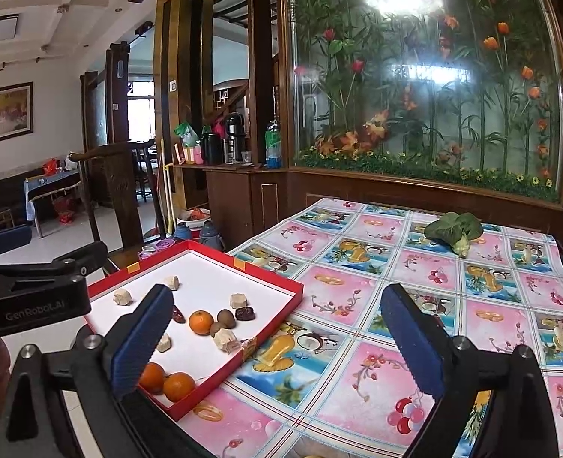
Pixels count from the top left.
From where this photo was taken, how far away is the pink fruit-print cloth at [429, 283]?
16.1in
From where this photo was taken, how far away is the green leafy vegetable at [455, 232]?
19.3in
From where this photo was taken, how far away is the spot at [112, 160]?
40.7in
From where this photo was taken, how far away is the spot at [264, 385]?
9.8in
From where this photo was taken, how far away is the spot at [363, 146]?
55.8in
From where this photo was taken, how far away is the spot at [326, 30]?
49.9in
